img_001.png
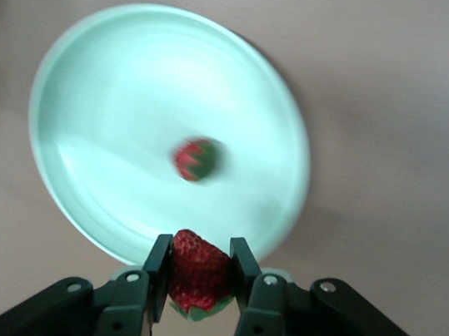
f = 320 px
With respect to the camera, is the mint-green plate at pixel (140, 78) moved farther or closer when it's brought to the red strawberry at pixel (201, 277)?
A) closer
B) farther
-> A)
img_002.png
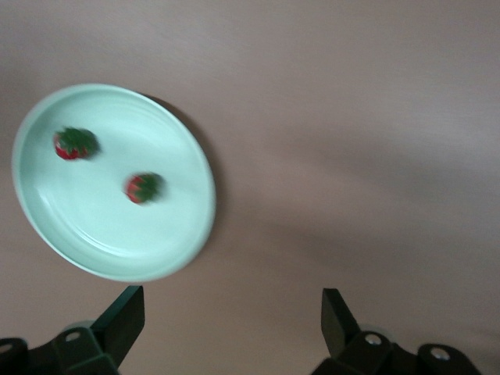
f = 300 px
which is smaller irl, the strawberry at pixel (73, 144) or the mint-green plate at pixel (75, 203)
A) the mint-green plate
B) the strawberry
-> B)
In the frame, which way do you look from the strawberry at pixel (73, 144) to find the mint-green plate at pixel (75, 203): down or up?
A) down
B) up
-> A)
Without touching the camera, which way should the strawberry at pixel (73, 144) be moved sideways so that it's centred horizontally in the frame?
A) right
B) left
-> A)
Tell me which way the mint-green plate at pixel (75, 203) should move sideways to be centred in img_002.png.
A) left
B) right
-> B)
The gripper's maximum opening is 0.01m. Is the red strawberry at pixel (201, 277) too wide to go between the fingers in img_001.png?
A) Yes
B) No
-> A)
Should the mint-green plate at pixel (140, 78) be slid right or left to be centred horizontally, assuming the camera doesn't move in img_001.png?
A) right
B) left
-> A)
